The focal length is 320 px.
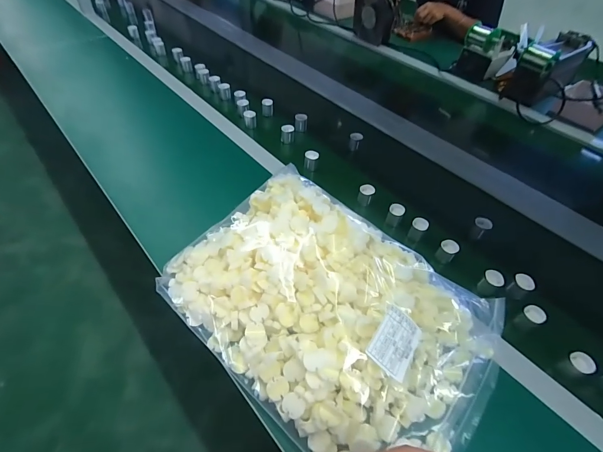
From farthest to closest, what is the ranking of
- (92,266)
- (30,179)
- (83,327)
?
(30,179) > (92,266) > (83,327)

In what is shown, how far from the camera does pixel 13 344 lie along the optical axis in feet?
3.888

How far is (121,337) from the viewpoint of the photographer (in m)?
1.208

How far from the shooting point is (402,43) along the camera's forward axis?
50.47 inches

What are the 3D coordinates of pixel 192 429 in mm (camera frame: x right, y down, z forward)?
(-348, 647, 1024)

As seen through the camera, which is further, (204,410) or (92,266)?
(92,266)

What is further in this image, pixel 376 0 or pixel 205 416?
pixel 376 0

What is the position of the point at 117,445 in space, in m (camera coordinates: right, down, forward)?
(-0.554, 0.662, 0.971)

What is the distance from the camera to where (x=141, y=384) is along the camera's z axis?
1.077m

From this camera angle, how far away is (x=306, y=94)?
1365mm

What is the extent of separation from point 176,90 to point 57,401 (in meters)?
1.081

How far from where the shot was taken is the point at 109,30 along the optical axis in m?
1.194

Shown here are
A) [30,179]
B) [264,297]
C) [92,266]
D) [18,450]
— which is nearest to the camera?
[264,297]

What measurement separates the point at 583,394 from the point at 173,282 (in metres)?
0.612

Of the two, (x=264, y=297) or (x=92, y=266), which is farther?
(x=92, y=266)

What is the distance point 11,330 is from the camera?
122.1 centimetres

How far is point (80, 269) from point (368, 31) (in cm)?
157.9

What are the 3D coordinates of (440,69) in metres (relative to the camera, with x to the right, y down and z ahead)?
(0.487, -0.550, 1.131)

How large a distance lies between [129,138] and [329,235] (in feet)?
2.273

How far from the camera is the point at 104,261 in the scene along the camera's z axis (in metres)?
1.463

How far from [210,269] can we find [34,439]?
104.2cm

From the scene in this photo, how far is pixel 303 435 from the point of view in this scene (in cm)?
38.1

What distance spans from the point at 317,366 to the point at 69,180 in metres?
1.769
